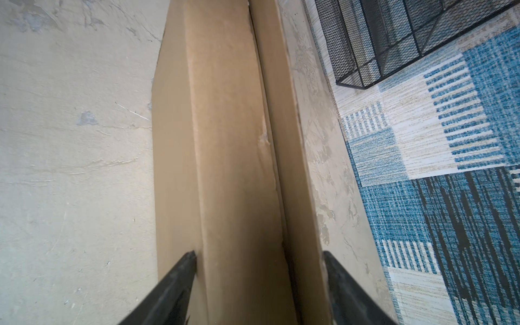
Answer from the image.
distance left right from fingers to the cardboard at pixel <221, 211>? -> 1.6 centimeters left to line up with the cardboard at pixel <221, 211>.
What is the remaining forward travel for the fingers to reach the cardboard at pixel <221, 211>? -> 0.8 centimeters in the pointing direction.
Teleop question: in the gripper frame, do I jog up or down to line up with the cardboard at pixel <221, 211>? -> In gripper coordinates, the vertical direction toward the cardboard at pixel <221, 211> is up.
